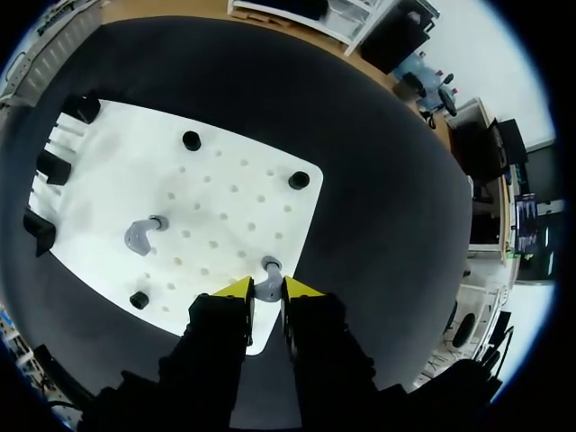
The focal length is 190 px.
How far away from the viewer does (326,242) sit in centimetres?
14.5

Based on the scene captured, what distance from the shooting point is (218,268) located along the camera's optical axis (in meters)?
0.120

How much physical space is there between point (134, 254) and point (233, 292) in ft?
0.267

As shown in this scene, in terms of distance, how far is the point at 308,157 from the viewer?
0.148m

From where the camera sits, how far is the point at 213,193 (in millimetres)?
123

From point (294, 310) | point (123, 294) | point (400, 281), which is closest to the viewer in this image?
point (294, 310)

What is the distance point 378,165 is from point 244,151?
129 mm

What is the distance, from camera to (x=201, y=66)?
134mm

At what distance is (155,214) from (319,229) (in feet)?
0.400

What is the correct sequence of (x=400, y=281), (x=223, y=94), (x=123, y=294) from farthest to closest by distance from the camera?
(x=400, y=281), (x=223, y=94), (x=123, y=294)

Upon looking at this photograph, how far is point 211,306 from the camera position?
0.076 meters

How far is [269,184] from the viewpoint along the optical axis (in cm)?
13.3

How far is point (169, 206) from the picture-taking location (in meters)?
0.115

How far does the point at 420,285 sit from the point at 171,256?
0.265 metres

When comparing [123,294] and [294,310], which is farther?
[123,294]

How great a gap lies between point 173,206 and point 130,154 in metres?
0.058

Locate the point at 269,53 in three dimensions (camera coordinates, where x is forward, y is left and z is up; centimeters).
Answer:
(15.2, 0.7, 16.7)

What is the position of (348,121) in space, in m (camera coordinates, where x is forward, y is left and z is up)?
(0.163, -0.071, 0.088)

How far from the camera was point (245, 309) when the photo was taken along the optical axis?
7.8 cm

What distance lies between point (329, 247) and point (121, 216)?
162 millimetres

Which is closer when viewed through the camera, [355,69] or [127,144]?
[127,144]

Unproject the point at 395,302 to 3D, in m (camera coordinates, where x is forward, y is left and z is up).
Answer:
(0.160, -0.131, -0.101)

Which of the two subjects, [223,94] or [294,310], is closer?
[294,310]
